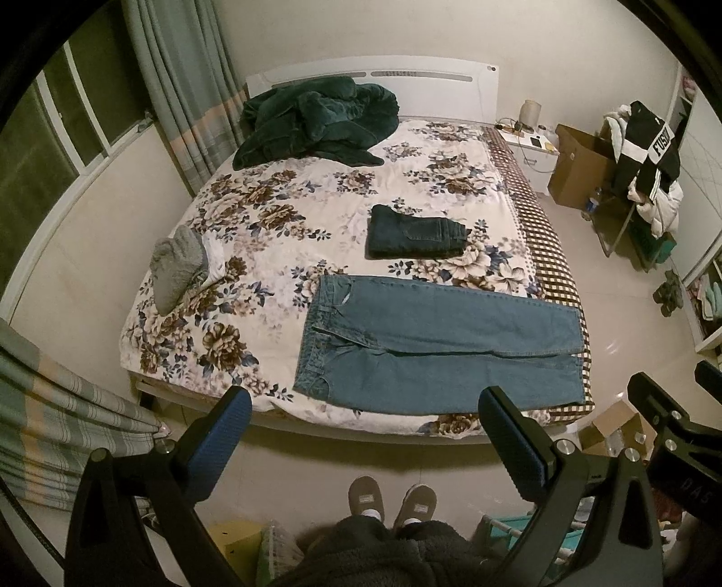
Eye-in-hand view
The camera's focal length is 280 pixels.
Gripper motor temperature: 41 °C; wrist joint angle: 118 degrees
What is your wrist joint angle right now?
My wrist joint angle is 118 degrees.
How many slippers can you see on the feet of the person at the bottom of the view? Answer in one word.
Two
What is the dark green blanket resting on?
The bed
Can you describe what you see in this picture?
A bedroom with a floral-sheeted bed that has jeans laid flat, a folded dark garment, a grey garment and a dark green blanket on it, with two black gripper fingers in the foreground.
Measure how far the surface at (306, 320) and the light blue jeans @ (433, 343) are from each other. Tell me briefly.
369 mm
